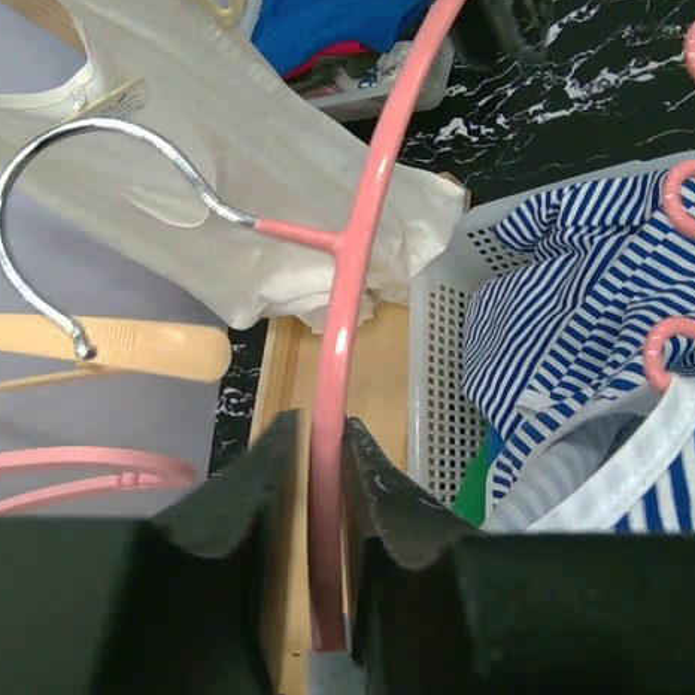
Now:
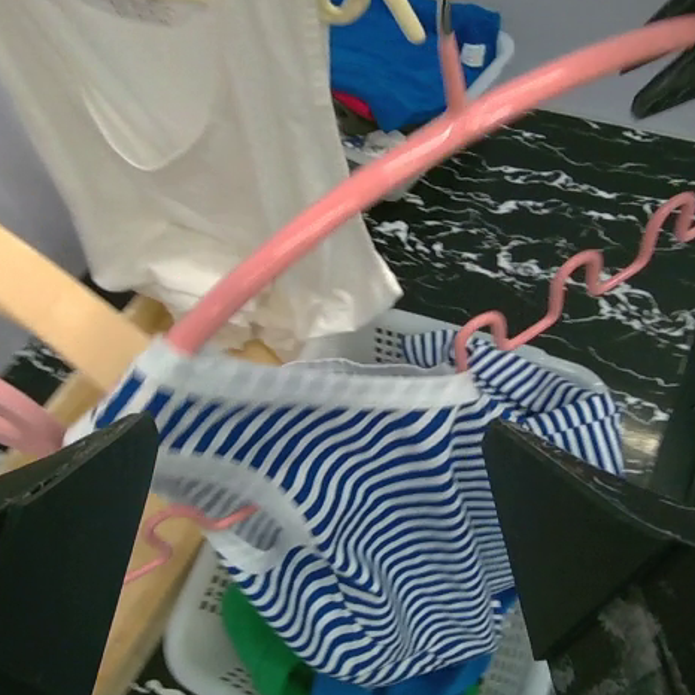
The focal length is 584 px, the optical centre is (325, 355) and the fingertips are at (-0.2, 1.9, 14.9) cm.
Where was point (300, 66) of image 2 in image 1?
[237, 73]
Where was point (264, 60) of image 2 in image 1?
[208, 88]
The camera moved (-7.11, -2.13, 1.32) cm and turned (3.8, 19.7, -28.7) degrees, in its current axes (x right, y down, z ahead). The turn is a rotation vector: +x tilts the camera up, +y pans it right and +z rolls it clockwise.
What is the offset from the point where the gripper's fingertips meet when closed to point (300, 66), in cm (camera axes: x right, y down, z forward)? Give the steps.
In image 1: (237, 73)
Lens distortion: small
With the camera's turn undone = (237, 73) rotated by (-3.8, -19.7, 28.7) degrees = (179, 42)
Parallax in x = 179 - 300 = -121 px
Pixels from centre = 179 - 325 = -146 px
Depth = (focal length * move right - pixels from centre * move ahead) / parallax = (584 * (-7.11) - (-146) * 1.32) / (-121) = (-4152.24 - (-192.72)) / (-121) = -3959.52 / (-121) = 32.7 cm
Right of the camera ≈ -1.4 cm
Down from the camera ≈ -16.4 cm
From the fingertips = (right, down, depth) - fingertips = (-1.4, -16.4, 32.7) - (-0.2, 1.9, 14.9) = (-1.2, -18.3, 17.8) cm
Between the fingers? no
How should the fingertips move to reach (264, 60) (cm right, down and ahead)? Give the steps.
In image 1: (208, 88)
Lens distortion: small
With the camera's turn undone = (208, 88) rotated by (-3.8, -19.7, 28.7) degrees = (144, 35)
Parallax in x = 144 - 264 = -120 px
Pixels from centre = 144 - 325 = -181 px
Depth = (focal length * move right - pixels from centre * move ahead) / parallax = (584 * (-7.11) - (-181) * 1.32) / (-120) = (-4152.24 - (-238.92)) / (-120) = -3913.32 / (-120) = 32.6 cm
Right of the camera ≈ -3.4 cm
Down from the camera ≈ -16.7 cm
From the fingertips = (right, down, depth) - fingertips = (-3.4, -16.7, 32.6) - (-0.2, 1.9, 14.9) = (-3.2, -18.6, 17.7) cm
Between the fingers? no
